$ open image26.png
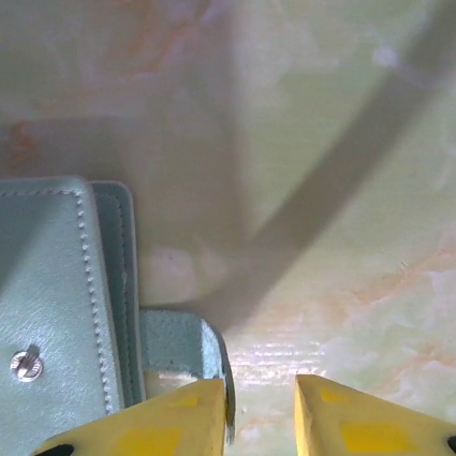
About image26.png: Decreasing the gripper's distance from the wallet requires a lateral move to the left.
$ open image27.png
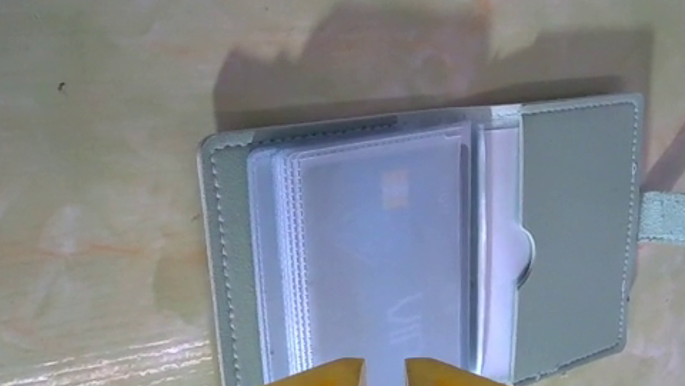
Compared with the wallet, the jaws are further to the left in the image.
